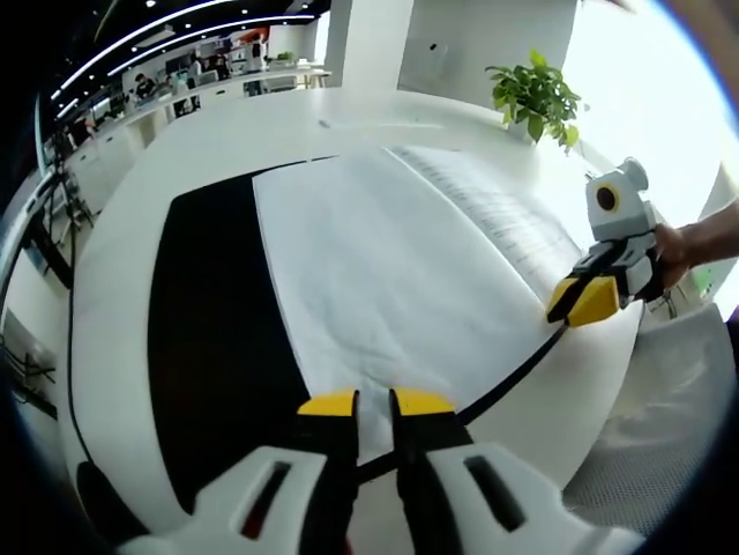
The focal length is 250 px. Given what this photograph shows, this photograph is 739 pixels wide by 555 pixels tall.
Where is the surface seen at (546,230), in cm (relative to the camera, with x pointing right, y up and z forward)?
(21.5, 5.8, 24.3)

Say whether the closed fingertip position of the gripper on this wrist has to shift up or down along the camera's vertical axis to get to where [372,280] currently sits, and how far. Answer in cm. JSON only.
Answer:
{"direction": "up", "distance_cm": 5.6}

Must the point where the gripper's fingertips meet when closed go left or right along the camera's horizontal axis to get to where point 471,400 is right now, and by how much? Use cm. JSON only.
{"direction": "right", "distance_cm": 5.5}

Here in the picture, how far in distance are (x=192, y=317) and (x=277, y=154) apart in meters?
0.26

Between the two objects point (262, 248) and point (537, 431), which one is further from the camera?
point (262, 248)

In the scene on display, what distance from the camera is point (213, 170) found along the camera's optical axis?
0.855ft

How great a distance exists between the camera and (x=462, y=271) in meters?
0.18

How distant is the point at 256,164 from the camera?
0.27 metres

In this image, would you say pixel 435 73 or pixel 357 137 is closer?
pixel 357 137

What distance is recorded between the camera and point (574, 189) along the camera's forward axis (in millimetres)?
443

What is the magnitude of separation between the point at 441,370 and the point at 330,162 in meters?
0.26

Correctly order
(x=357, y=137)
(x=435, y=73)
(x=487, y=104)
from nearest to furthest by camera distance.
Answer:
(x=357, y=137)
(x=487, y=104)
(x=435, y=73)

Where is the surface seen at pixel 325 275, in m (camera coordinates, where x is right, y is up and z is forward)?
(-0.034, 0.001, 0.169)

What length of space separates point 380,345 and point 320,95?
0.82 m

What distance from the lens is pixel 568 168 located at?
60.6 centimetres

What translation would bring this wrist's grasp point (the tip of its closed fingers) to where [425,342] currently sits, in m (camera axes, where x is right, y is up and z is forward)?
(0.028, 0.018, 0.029)

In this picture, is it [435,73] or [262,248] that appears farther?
[435,73]

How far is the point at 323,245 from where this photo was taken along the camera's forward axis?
18.7 cm

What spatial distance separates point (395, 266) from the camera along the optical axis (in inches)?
7.09

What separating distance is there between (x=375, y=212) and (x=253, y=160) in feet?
0.68

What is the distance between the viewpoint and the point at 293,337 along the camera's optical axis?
138mm

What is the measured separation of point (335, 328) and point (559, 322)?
18.5cm

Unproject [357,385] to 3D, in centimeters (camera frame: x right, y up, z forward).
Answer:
(-0.9, -5.9, 12.4)

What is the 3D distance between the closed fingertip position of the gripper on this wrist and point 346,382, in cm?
2.1

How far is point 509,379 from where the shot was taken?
5.26 inches

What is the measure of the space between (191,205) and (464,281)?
0.29 meters

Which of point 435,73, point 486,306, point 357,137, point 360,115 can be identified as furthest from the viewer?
point 435,73
